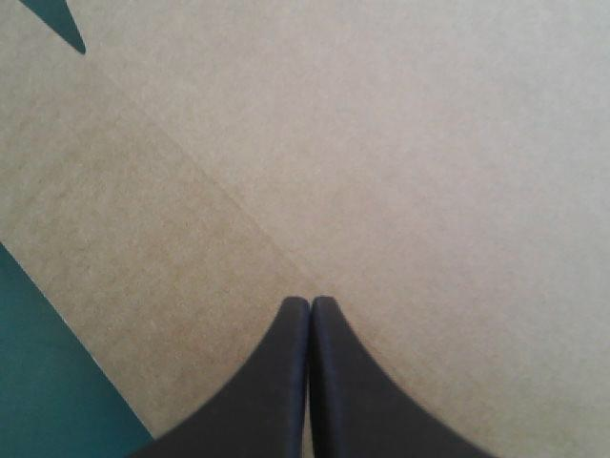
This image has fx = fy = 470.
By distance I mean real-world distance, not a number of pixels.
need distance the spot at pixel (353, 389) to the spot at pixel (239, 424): 2.0 centimetres
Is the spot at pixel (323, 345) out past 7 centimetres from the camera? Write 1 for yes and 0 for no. 1
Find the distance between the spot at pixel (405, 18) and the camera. 23.3 centimetres
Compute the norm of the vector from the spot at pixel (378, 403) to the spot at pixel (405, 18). 20.5 centimetres
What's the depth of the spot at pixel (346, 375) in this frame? 8.2 centimetres
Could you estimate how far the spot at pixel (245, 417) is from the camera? 6.8 centimetres
